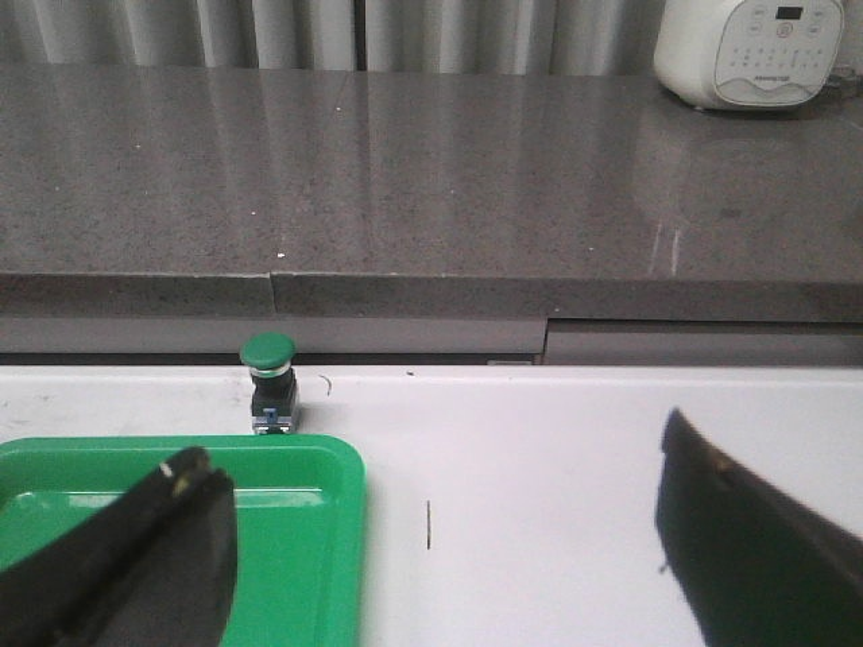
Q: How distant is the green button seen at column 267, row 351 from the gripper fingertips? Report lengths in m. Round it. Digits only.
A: 0.37
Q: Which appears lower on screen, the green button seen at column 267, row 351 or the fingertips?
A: the fingertips
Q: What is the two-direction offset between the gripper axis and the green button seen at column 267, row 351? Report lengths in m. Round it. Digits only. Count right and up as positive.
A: [-0.12, -0.12]
